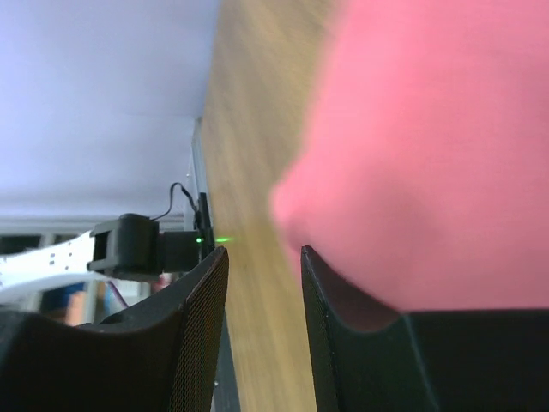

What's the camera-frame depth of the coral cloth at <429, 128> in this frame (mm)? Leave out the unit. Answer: 111
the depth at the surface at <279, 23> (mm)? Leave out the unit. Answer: 244
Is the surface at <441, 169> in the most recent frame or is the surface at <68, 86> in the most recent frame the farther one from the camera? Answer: surface at <68, 86> in the most recent frame
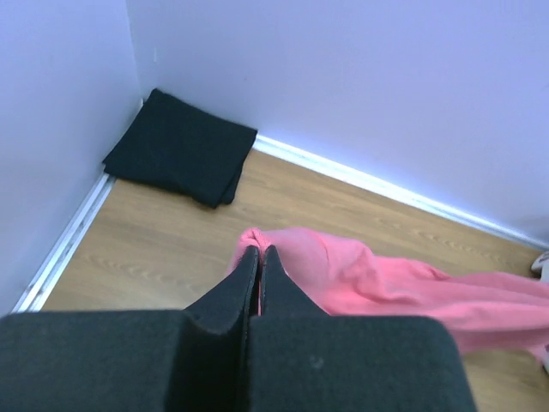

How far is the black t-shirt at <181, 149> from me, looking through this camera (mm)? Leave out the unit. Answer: 632
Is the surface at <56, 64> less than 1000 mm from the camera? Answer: Yes.
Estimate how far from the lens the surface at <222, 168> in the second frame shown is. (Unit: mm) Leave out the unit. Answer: 627
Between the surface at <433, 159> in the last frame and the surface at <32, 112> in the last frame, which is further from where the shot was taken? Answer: surface at <433, 159> in the last frame
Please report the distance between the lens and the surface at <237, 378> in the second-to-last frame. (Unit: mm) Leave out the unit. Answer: 348
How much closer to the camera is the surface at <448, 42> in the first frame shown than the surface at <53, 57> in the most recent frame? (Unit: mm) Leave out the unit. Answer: 316
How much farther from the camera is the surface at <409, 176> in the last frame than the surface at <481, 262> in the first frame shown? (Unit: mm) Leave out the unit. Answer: 631
